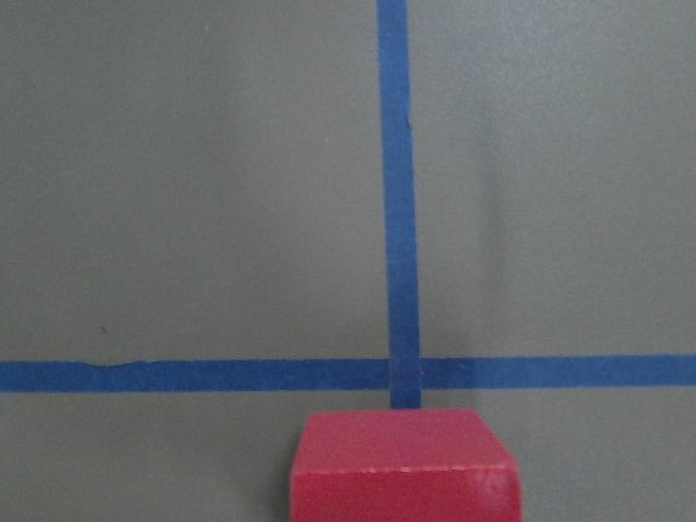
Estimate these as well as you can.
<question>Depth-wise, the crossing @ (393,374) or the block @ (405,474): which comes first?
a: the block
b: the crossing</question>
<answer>a</answer>
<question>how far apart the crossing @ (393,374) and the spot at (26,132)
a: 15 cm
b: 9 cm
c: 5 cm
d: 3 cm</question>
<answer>a</answer>
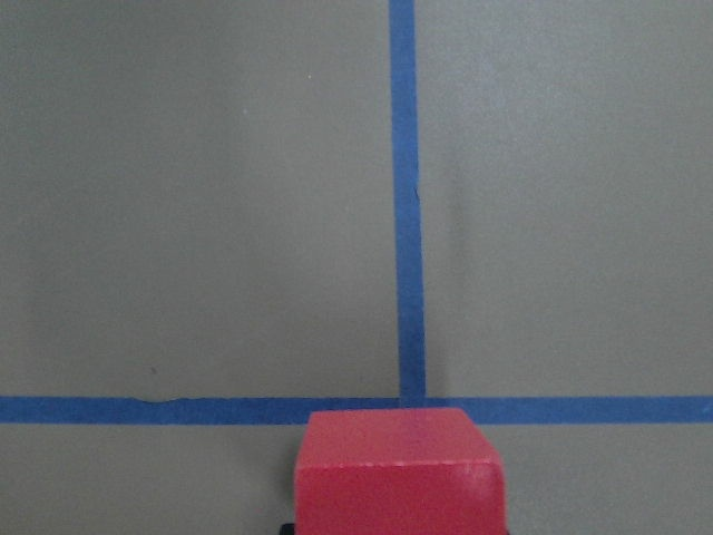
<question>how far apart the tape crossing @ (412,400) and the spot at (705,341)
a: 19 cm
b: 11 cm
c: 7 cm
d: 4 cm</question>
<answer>b</answer>
